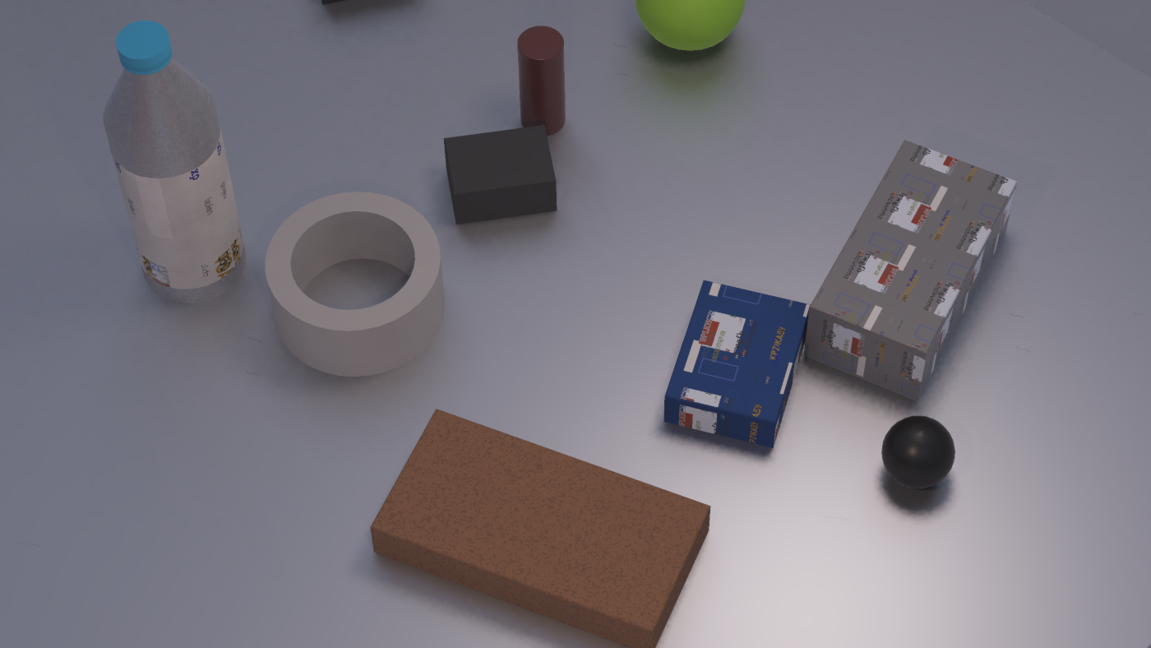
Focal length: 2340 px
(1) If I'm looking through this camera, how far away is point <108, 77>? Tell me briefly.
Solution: Around 1.6 m.
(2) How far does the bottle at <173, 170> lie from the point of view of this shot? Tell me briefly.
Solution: Depth: 1.4 m.
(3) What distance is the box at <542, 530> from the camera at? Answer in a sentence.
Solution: The box at <542, 530> sits about 1.3 m away.
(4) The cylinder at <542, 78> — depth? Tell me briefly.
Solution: Roughly 1.5 m from the viewpoint.
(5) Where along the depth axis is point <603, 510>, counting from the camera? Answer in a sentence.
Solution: The depth is 1.3 m.
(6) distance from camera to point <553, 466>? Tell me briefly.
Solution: Looks like 1.4 m.
